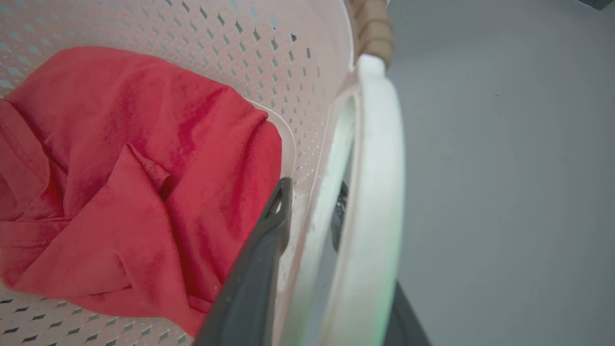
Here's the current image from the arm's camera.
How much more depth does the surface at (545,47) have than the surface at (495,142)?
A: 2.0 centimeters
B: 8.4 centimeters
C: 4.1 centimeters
B
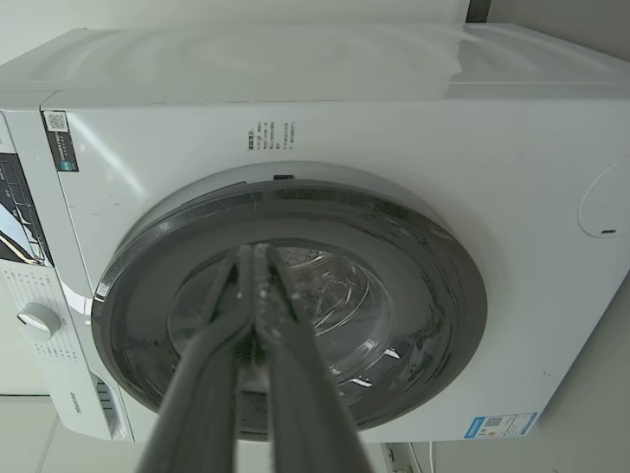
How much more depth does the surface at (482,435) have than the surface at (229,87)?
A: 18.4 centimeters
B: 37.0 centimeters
B
